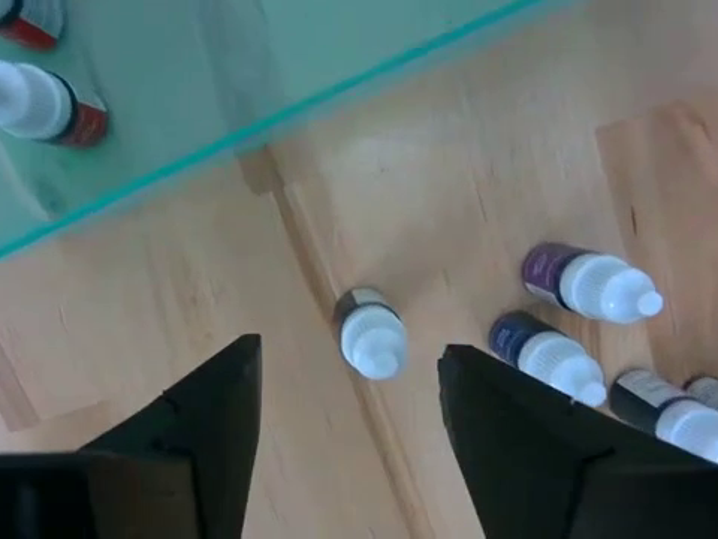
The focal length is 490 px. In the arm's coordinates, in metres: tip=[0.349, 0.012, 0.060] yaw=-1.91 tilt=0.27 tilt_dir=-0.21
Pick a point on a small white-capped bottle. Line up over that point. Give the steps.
Small white-capped bottle: pixel (365, 316)
Spot straight below the gripper: (354, 345)
Gap right in the picture ≈ 0.003 m
Gap up in the picture ≈ 0.006 m
Picture right, in the arm's axes = (cos(yaw), sin(yaw)) = (cos(-1.91), sin(-1.91)) = (-0.333, -0.943)
Picture up, in the arm's axes = (-sin(yaw), cos(yaw)) = (0.943, -0.333)
Move = gap right × picture right + gap up × picture up = 0.003 × (-0.333, -0.943) + 0.006 × (0.943, -0.333) = (0.005, -0.005) m
Target = tip + move = (0.349, 0.012) + (0.005, -0.005) = (0.354, 0.007) m
Length of the move = √(0.005² + (-0.005)²) = 0.007 m
Lined up to begin with (within 0.02 m)? 0.007 < 0.02, so yes
